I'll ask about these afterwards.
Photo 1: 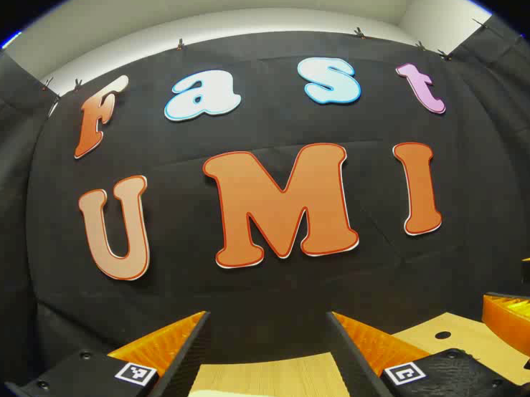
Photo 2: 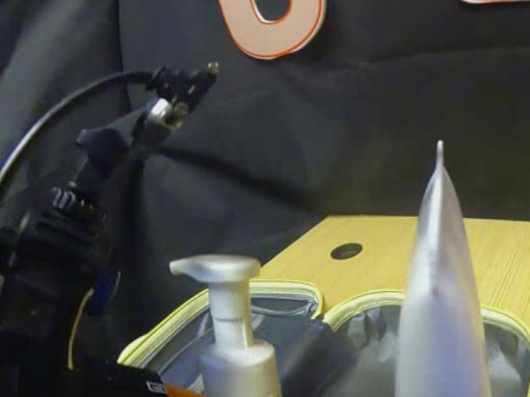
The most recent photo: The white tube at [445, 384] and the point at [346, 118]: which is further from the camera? point at [346, 118]
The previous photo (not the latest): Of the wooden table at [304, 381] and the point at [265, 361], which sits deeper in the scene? point at [265, 361]
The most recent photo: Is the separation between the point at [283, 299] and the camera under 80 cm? Yes.
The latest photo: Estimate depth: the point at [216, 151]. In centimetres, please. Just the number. 79.7
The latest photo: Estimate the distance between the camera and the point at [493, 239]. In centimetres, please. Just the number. 50.3
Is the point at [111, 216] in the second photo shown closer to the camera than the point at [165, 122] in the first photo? No.
